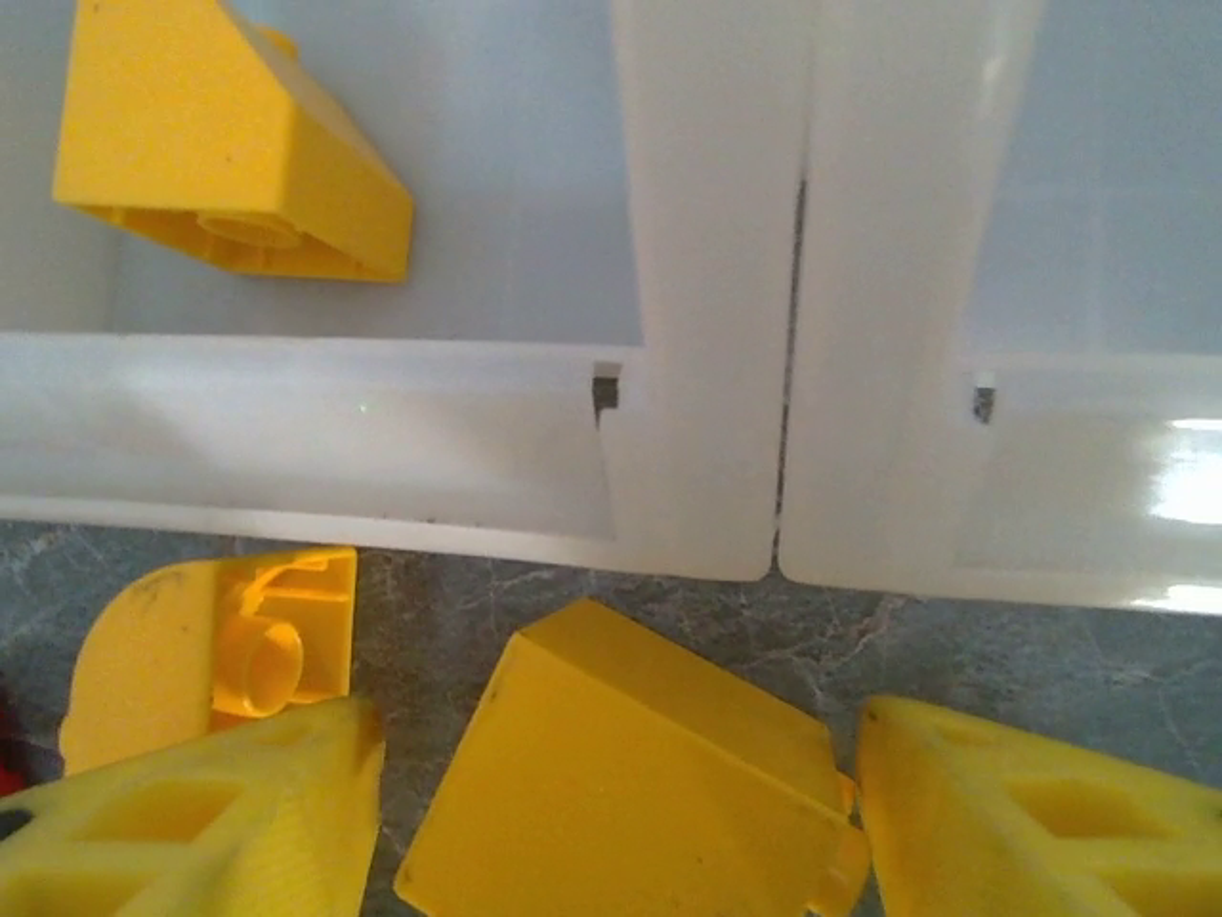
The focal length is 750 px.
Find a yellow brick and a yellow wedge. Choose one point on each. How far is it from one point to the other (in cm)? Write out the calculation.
Yellow brick: pixel (631, 767), depth ≈ 7.7 cm
Yellow wedge: pixel (220, 144), depth ≈ 8.6 cm
Difference across the image ≈ 8.3 cm
Depth difference = 8.6 - 7.7 = 0.9 cm
Total distance = √(difference across the image² + depth difference²) = √(8.3² + 0.9²) = 8.3 cm
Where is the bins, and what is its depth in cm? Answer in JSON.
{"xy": [707, 469], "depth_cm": 6.2}
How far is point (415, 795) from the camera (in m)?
0.11
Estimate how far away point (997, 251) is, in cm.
9.9
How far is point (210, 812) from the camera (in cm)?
7.1
